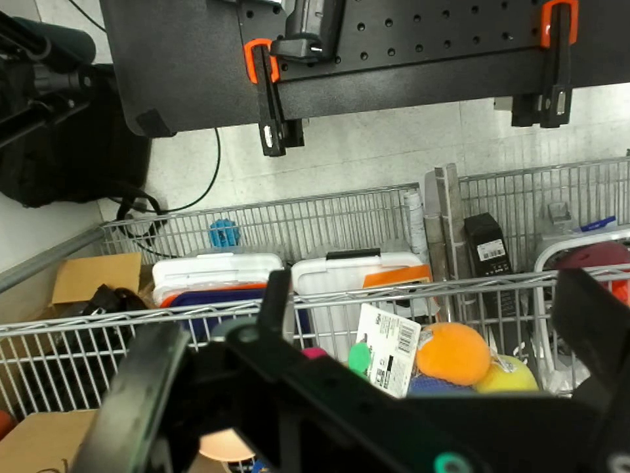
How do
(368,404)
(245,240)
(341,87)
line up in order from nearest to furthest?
(368,404) → (341,87) → (245,240)

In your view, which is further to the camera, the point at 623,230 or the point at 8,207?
the point at 8,207

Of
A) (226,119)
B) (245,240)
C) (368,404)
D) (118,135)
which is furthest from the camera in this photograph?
(245,240)

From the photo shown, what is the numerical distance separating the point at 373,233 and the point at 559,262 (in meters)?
0.45

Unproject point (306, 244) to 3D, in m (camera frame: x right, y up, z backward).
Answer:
(-0.021, -0.020, -1.285)

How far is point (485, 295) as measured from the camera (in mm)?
599

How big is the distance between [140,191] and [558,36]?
108.5cm

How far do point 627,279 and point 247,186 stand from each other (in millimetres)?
971

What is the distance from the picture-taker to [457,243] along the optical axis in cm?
110.3

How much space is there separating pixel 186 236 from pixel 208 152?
23.9 centimetres

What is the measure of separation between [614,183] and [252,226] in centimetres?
90.5

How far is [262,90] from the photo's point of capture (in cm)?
45.1

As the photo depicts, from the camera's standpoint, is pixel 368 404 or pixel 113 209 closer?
pixel 368 404

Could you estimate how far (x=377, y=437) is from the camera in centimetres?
7.5

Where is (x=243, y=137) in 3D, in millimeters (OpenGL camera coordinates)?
(-187, 261, -1284)

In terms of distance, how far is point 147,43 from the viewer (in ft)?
1.58

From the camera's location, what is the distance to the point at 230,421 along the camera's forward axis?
0.385 feet

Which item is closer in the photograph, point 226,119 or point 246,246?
point 226,119

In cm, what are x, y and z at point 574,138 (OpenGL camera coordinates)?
(65.2, 24.5, -117.8)

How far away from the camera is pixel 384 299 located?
0.57 metres

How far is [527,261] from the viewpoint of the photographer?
116.0 cm

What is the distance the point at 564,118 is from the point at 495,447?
1.292 feet

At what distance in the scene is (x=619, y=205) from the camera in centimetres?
112.9
